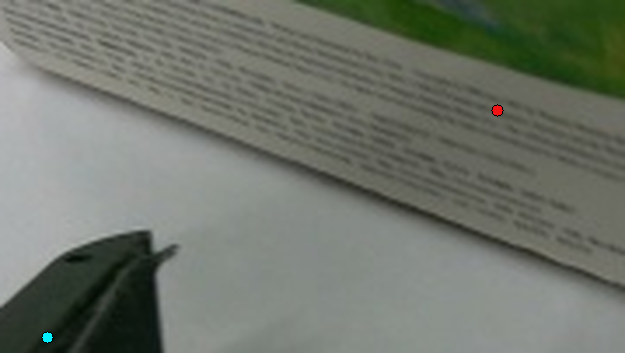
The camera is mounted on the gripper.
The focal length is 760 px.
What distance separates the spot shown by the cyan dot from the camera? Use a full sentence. The range from the camera to the spot shown by the cyan dot is 0.067 m.
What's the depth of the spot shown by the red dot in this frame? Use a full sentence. From the lens, the spot shown by the red dot is about 0.105 m away.
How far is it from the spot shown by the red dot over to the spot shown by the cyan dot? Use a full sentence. distance from the spot shown by the red dot to the spot shown by the cyan dot is roughly 0.066 m
